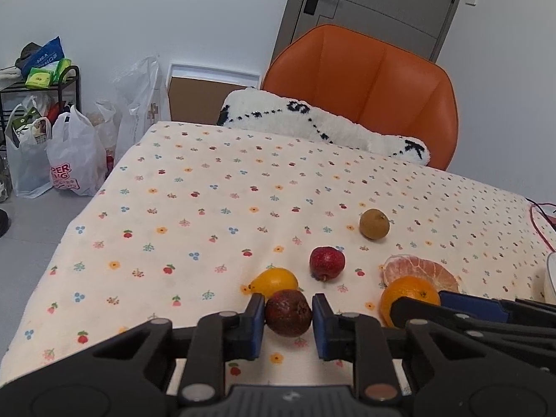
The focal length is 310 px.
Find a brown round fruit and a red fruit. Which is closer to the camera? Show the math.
Brown round fruit: at (374, 224), depth ≈ 26.3 cm
Red fruit: at (327, 262), depth ≈ 21.1 cm
Depths: 21.1 < 26.3
Closer to the camera: red fruit
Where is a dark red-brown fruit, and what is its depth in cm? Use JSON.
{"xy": [288, 313], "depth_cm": 14.5}
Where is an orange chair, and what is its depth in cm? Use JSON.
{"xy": [370, 89], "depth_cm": 70.7}
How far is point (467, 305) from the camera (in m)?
0.176
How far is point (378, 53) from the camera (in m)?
0.676
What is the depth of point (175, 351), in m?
0.093
